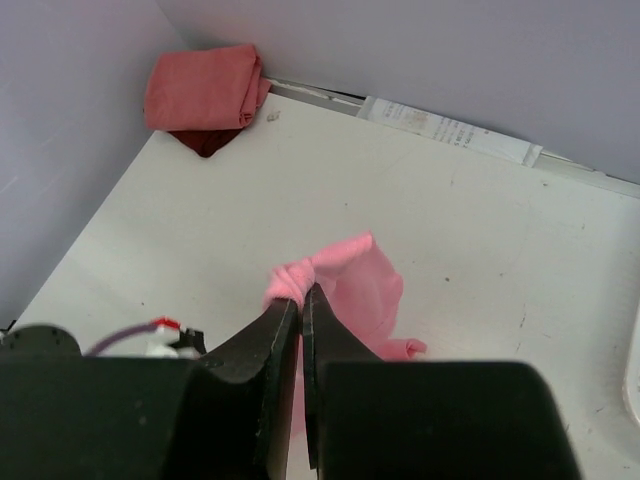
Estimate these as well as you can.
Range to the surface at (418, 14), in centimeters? 52.7
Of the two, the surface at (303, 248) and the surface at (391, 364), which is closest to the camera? surface at (391, 364)
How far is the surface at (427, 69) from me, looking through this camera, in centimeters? 60.9
